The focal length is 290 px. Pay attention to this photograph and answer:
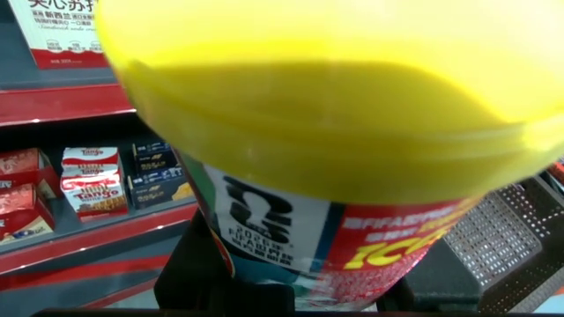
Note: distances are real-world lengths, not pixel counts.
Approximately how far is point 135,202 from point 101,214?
72mm

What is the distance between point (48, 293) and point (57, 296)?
26 mm

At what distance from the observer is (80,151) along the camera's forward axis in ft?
1.977

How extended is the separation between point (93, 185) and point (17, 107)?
267 mm

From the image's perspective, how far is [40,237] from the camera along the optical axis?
0.607m

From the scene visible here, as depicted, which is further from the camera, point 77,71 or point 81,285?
point 81,285

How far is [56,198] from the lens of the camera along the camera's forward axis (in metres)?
0.652

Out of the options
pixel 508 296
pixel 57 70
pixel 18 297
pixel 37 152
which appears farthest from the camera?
pixel 18 297

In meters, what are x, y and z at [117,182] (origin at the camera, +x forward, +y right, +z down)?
(0.593, -0.331, 0.052)

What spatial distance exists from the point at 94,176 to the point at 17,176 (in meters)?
0.147

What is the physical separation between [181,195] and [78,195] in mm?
215

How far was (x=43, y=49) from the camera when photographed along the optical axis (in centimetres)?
33.9

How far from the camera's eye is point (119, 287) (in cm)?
93.4

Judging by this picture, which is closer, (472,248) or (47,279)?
(472,248)

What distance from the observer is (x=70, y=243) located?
2.074ft

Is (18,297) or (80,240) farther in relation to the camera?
(18,297)

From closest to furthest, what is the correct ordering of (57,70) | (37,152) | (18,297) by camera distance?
(57,70) < (37,152) < (18,297)

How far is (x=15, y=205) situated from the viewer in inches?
21.00

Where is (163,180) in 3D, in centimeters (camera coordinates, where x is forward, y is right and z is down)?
(65.5, -26.2, 5.1)

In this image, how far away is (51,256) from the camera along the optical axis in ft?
2.041

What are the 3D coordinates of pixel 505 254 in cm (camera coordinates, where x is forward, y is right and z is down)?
(57.1, 44.9, 19.2)

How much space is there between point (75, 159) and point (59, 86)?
29.2 centimetres

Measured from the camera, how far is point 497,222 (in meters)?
0.612
